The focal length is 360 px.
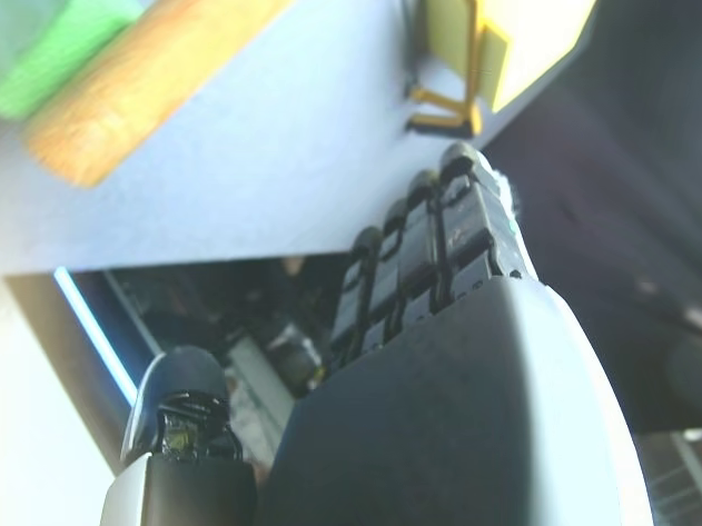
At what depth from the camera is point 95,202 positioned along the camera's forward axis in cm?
30.9

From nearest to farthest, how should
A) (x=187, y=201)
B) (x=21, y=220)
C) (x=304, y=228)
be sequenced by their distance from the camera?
(x=21, y=220), (x=187, y=201), (x=304, y=228)

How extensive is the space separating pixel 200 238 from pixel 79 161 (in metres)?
0.307

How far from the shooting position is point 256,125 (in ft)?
1.198

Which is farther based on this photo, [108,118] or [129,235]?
[129,235]

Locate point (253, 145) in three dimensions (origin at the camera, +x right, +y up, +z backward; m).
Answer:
(-0.099, 0.119, -0.386)

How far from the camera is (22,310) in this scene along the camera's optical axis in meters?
0.555

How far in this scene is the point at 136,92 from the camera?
0.152 meters

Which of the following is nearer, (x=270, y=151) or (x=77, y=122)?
(x=77, y=122)

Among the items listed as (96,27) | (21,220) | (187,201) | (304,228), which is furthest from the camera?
(304,228)

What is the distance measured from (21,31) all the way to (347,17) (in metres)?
0.252

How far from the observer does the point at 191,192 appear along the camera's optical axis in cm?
38.1

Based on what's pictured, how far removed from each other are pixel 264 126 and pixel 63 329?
0.471 meters

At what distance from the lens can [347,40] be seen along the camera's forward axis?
34.9cm

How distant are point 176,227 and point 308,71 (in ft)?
0.690

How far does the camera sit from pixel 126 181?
0.315 m

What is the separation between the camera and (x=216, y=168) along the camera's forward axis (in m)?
0.377

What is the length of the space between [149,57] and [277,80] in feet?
0.682

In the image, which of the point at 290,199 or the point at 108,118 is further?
the point at 290,199

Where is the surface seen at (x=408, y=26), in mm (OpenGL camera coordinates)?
(59, 240, -380)

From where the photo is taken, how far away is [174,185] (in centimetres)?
35.6

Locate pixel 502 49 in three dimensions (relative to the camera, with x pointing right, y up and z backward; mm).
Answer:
(130, 183, -314)

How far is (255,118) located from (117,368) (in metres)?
0.469
